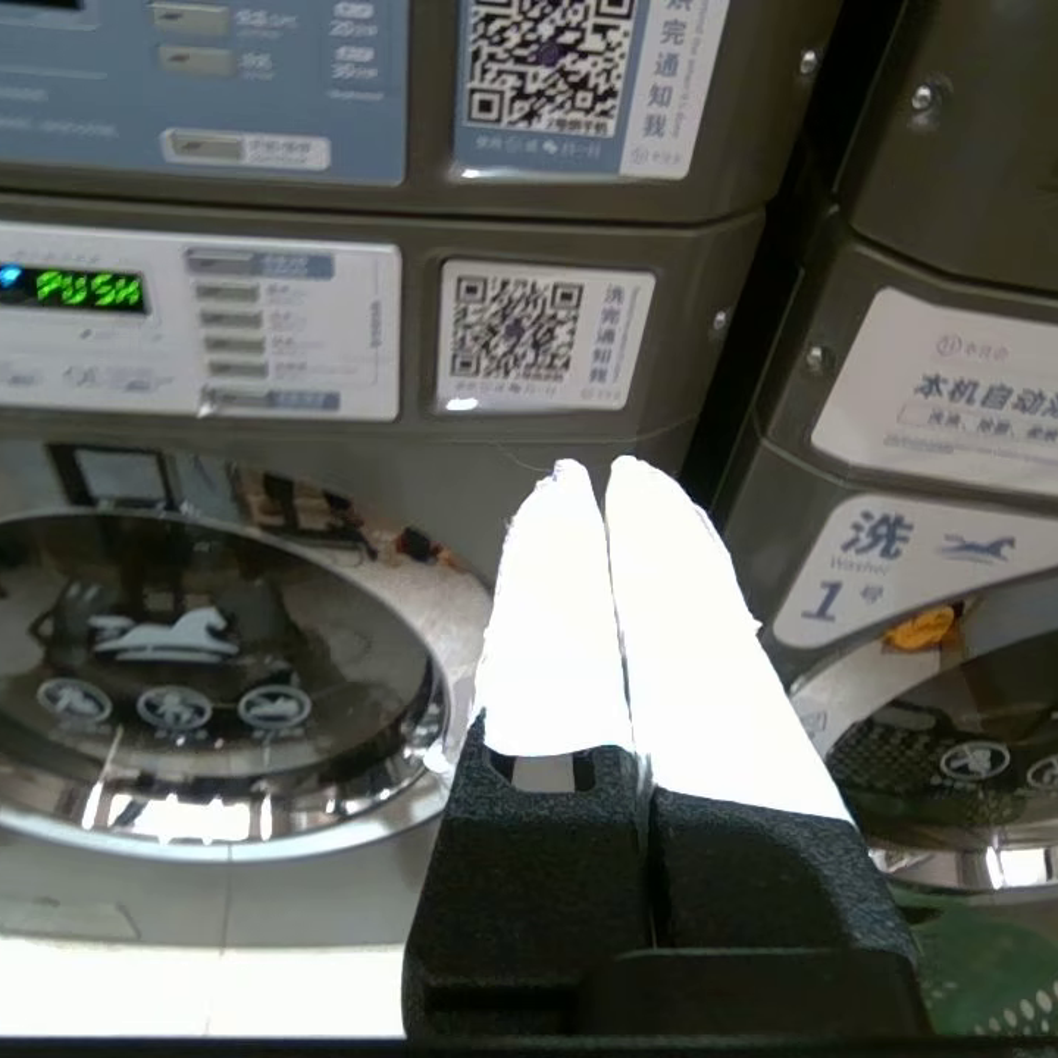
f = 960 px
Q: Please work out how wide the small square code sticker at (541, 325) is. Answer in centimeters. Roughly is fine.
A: roughly 10 cm
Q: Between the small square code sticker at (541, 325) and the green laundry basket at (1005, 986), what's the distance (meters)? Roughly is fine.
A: My estimate is 0.93 m.
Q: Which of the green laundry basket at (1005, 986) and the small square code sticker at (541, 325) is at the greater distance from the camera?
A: the green laundry basket
